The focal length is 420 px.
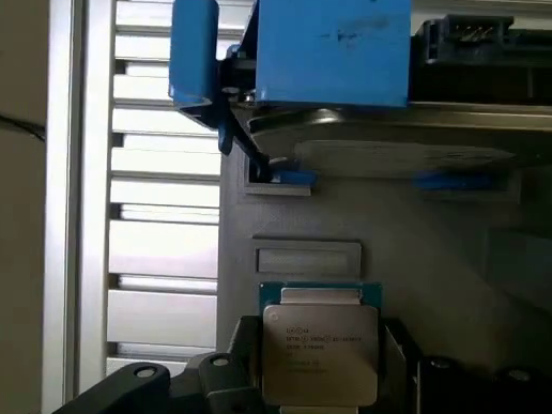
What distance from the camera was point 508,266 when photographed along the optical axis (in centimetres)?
19.5

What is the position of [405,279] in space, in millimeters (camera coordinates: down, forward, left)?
(39, 221, -69)

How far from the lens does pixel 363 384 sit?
0.138m

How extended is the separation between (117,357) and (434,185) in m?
0.196

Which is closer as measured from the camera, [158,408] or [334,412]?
[158,408]

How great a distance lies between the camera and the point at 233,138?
0.104 meters

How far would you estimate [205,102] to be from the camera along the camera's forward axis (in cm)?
6.9

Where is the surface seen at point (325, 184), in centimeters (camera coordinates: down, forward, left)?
(-1.2, 22.1, -2.6)

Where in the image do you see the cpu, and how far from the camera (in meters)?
(322, 352), 0.140 meters

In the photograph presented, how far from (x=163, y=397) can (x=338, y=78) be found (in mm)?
80

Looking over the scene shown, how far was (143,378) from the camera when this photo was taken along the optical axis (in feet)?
0.316

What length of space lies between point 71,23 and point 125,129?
63mm

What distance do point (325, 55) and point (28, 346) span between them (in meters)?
1.281

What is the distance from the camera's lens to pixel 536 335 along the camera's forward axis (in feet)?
0.714

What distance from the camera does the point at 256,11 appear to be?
0.074 m

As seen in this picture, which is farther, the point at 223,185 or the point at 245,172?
the point at 223,185

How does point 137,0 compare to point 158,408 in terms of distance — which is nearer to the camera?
point 158,408

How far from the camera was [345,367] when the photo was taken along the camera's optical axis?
0.456 feet

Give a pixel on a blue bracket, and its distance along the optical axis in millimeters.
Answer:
(334,49), 69 millimeters
